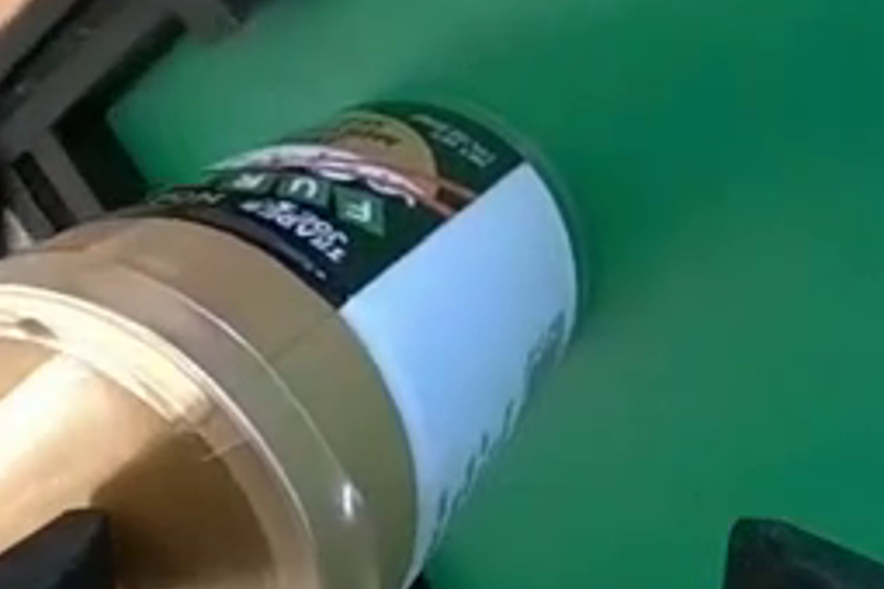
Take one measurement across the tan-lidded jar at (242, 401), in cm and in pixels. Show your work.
Physical size ≈ 5.1 cm
Opposite edges: (65, 233), (417, 567)
Apparent size = √((417 - 65)² + (567 - 233)²) = 485 px
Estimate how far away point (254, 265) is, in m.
0.118
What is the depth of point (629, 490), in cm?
20.7
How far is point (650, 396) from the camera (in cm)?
19.8
